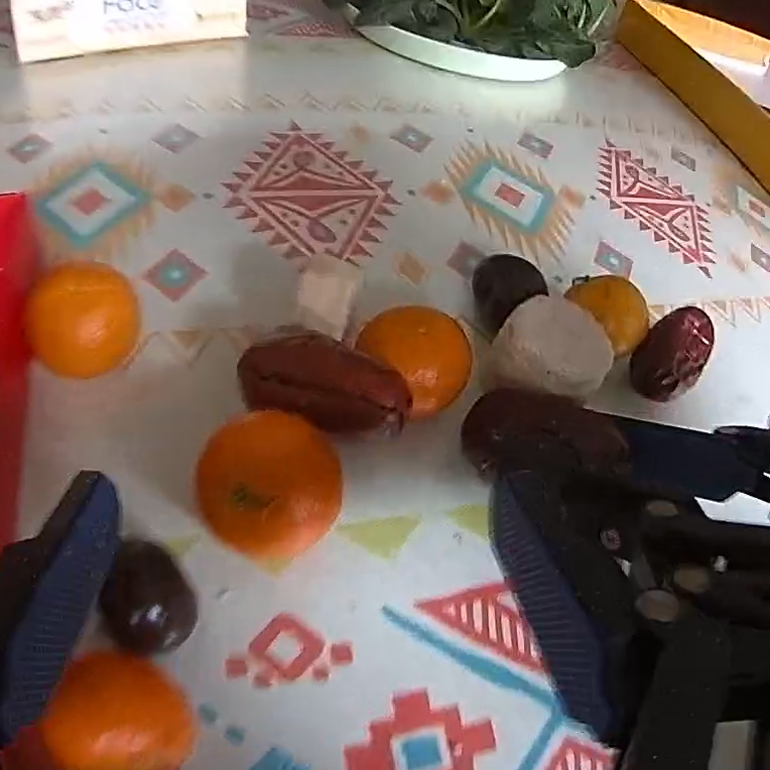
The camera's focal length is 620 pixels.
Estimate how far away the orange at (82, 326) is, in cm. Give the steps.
Physical size ≈ 3.4 cm
Edge pixels: (82, 262), (82, 378)
Size in pixels = 378 - 262 = 116 px
Distance = focal length * physical size / size in pixels = 620 * 3.4 / 116 = 18.2 cm
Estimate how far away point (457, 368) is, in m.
0.17
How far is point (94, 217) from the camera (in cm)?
23.6
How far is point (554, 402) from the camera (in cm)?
16.5
